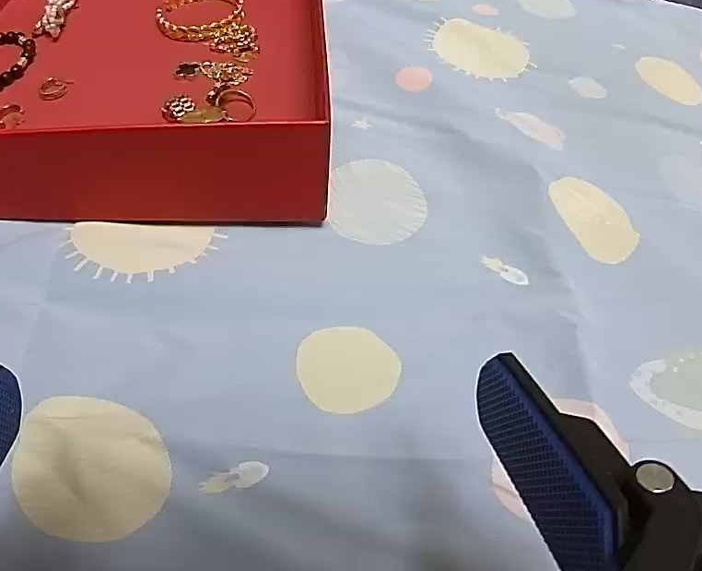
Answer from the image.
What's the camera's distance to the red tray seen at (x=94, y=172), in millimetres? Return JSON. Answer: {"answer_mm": 194}
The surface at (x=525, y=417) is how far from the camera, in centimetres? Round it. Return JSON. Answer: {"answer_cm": 9}
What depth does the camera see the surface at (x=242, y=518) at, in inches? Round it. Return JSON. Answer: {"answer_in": 6}
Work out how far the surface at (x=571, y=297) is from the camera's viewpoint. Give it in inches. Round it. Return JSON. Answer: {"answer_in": 8}
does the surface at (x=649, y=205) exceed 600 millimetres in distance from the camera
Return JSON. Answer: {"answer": false}
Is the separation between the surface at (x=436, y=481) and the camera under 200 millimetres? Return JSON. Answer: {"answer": true}
